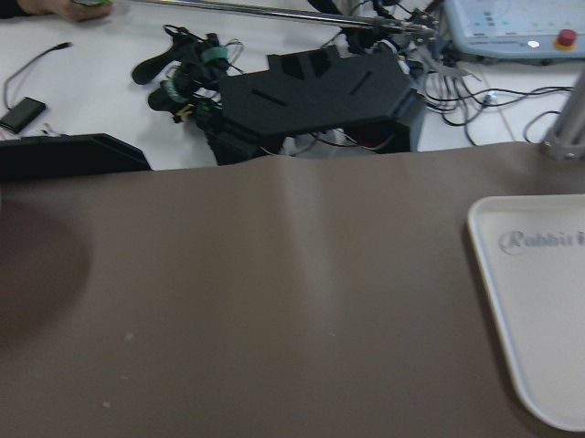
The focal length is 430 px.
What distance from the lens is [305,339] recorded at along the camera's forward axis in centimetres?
39.2

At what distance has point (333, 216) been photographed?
466mm

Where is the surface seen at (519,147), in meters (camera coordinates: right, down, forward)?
(0.269, -0.088, 0.505)

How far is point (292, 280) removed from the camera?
427 millimetres

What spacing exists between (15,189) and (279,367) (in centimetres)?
38.9

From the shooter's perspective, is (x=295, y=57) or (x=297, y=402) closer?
(x=297, y=402)

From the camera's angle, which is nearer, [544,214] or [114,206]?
[544,214]

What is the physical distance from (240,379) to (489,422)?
21.0 cm

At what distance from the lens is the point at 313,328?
1.307ft

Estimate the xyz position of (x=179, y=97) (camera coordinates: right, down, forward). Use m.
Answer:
(-0.170, -0.187, 0.639)

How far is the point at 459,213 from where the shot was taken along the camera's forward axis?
0.459 metres

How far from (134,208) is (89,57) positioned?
506 mm

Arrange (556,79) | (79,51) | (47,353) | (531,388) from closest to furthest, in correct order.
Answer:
(531,388) < (47,353) < (556,79) < (79,51)

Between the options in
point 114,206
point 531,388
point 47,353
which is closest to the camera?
point 531,388

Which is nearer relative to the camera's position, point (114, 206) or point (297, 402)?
point (297, 402)

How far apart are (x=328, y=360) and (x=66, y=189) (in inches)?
14.51

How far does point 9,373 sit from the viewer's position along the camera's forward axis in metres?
0.392

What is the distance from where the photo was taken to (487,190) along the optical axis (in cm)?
47.3

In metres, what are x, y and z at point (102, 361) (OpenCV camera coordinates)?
(-0.176, 0.130, 0.393)

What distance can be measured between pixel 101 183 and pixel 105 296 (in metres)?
0.151

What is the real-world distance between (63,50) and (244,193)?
0.621 meters

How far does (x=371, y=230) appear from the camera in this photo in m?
0.454

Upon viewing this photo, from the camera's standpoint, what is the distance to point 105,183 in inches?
20.13
